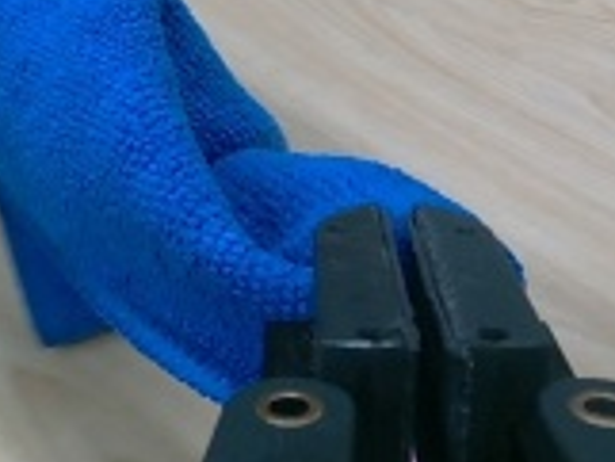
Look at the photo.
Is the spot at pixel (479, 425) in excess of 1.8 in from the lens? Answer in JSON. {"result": true}
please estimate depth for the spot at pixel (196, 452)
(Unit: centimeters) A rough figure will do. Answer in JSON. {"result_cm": 26}
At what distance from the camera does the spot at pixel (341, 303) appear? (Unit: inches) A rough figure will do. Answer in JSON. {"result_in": 3}
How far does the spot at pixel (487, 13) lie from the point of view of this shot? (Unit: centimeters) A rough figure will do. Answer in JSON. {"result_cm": 38}
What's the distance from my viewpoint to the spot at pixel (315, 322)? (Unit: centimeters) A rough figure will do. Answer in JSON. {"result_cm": 8}
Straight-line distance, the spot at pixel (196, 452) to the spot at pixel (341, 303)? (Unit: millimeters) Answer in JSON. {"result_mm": 191}
